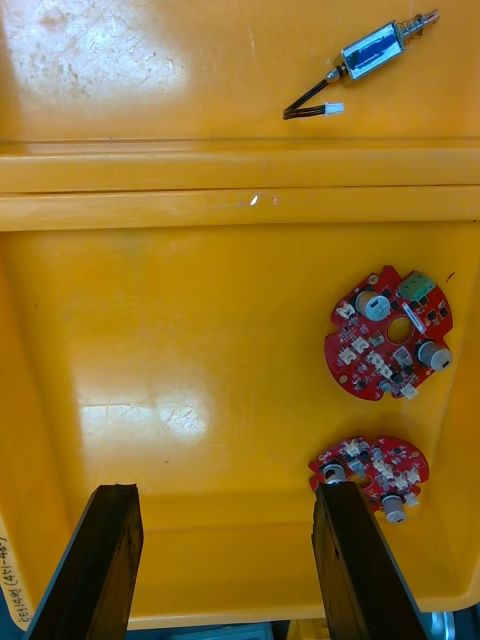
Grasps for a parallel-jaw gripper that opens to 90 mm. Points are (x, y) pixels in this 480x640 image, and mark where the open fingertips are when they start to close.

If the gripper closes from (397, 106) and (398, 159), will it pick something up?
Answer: No

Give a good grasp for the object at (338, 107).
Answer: [[305, 87], [305, 142]]

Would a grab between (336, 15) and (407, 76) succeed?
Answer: Yes

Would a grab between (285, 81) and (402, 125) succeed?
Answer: No

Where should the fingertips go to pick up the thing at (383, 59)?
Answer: [[344, 22], [370, 96]]

